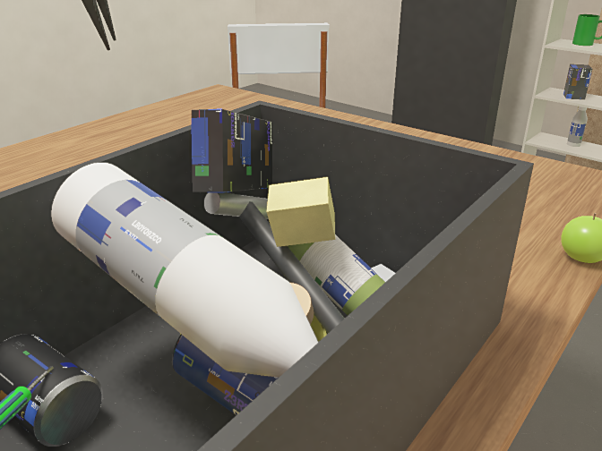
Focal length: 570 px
For this image, determine the depth of the bottle seen at 184,271. Give it in millimetres. -> 464
At what distance from the camera does the box seen at 230,151 appear in millimetres? -> 640
What's the straight distance from pixel 209,307 over to the box seen at 230,151 in millimetres? -> 243
